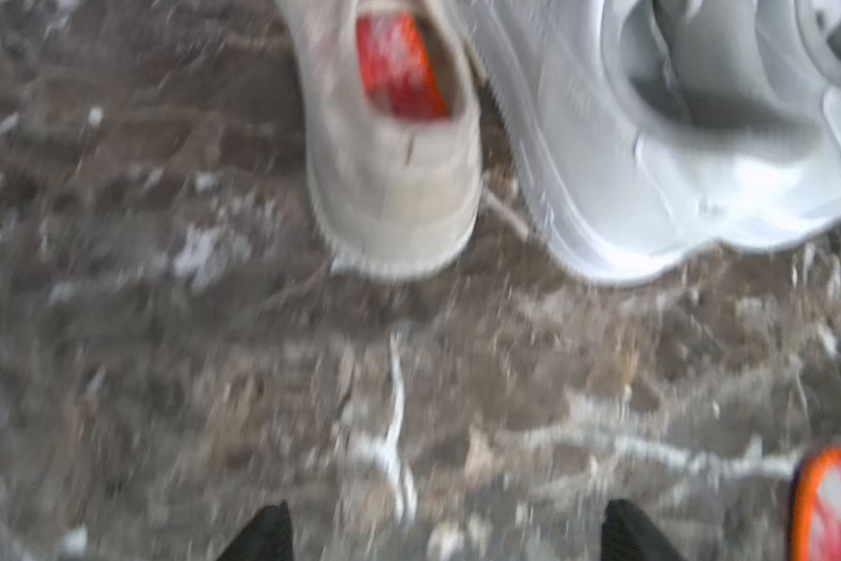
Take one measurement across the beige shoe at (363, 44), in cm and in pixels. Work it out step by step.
Actual span: about 6.7 cm
Endpoints: (294, 58), (455, 26)
Apparent span = sqrt((455 - 294)^2 + (58 - 26)^2) = 164 px
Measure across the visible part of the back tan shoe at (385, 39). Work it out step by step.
Actual span: about 6.7 cm
Endpoints: (294, 58), (456, 26)
Apparent span = sqrt((456 - 294)^2 + (58 - 26)^2) = 165 px
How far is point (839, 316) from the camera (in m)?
0.271
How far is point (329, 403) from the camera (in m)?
0.218
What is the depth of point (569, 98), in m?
0.200
